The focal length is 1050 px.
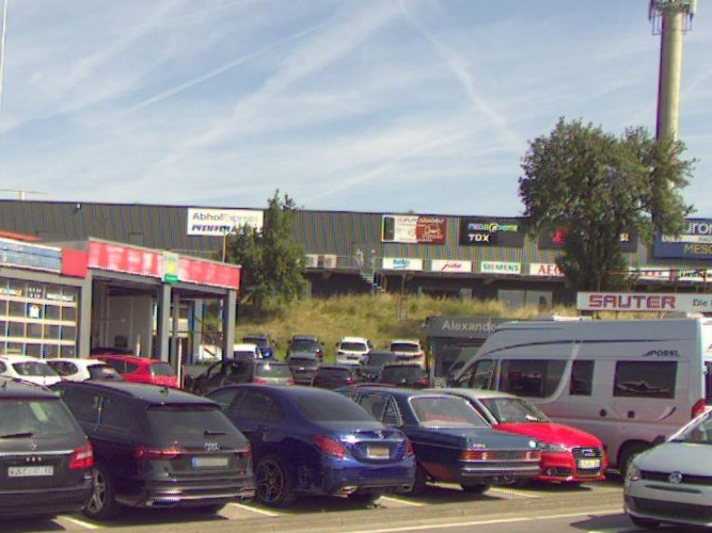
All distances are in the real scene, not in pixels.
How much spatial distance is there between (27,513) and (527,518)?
18.5ft

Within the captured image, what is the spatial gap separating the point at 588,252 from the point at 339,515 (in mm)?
60342

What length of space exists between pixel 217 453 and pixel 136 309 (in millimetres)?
31901

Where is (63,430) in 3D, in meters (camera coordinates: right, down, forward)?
(-2.90, 1.55, 10.16)

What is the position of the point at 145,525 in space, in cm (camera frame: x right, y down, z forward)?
(-201, 242, 996)

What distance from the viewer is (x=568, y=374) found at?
19382 millimetres

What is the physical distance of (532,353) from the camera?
20.0 metres

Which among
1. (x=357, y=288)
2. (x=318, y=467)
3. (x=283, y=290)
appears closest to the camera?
(x=318, y=467)

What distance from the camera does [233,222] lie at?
75.6 metres

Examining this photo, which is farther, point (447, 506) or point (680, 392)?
point (680, 392)

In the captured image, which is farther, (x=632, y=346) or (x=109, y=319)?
(x=109, y=319)

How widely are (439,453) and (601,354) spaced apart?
5392mm

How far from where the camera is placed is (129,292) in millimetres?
42598

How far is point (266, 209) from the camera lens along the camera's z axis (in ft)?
248

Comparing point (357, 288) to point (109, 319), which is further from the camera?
point (357, 288)

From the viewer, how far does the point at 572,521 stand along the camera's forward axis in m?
12.4

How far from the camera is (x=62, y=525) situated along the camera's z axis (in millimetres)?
9515

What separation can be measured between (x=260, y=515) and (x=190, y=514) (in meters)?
0.82

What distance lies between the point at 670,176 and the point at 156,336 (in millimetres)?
44032

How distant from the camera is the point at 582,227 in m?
70.4

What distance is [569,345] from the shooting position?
19.6 m

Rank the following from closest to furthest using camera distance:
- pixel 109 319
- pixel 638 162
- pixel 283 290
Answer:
pixel 109 319, pixel 638 162, pixel 283 290

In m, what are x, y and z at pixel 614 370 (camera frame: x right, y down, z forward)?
(4.61, 1.91, 21.01)
